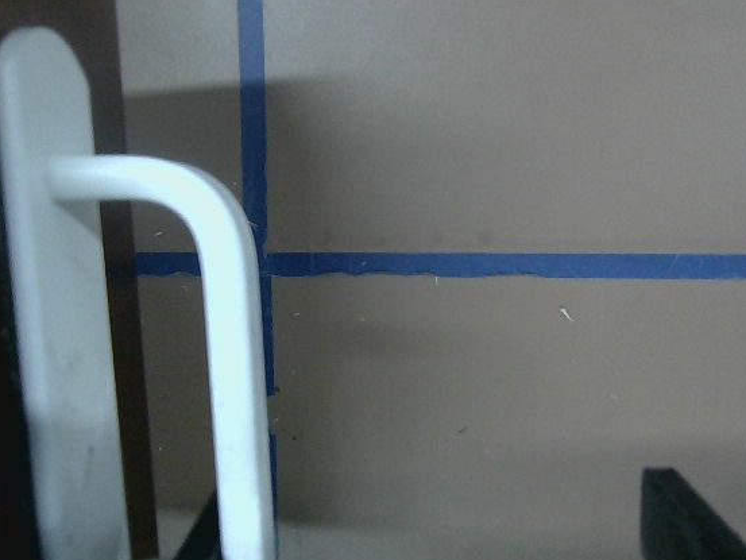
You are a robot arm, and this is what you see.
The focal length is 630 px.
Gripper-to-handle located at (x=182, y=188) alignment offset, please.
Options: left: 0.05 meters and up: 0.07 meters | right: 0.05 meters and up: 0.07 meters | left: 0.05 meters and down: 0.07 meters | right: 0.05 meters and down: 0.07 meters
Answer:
left: 0.05 meters and up: 0.07 meters
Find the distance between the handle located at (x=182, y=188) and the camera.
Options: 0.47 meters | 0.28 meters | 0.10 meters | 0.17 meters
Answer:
0.10 meters
